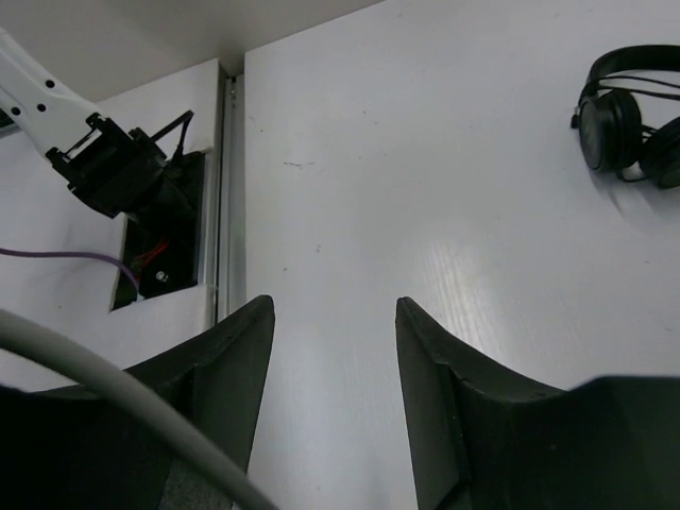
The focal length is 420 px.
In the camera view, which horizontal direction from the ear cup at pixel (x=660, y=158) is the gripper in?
Left.
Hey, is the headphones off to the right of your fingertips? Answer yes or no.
Yes.
